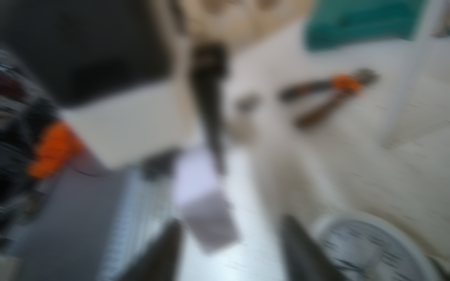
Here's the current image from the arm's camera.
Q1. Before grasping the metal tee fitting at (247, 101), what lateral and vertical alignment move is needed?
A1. Right by 3.6 cm, up by 0.6 cm

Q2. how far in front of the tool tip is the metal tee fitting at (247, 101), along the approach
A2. Roughly 26.1 cm

